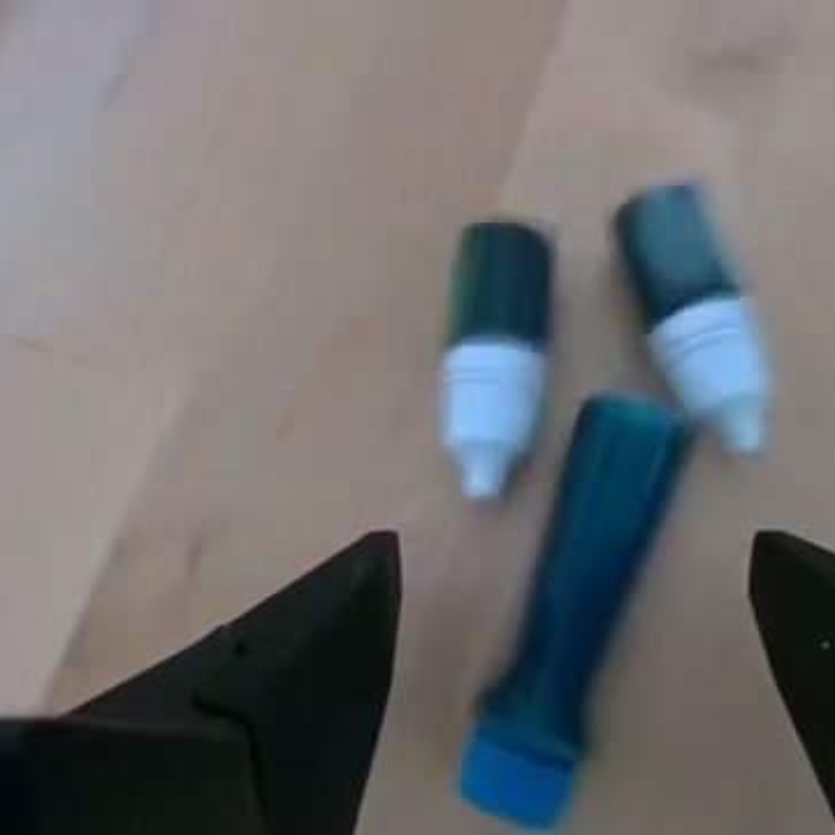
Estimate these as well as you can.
- How far to the side of the end effector does the cap at [506, 256] lie? Use millimeters.
- Left by 10 mm.
- how much further forward from the fingertips to the cap at [506, 256]
Use millimeters.
- 39 mm.
- My hand camera: how far up or down to the cap at [506, 256] from my aim? Use millimeters.
- Up by 38 mm.
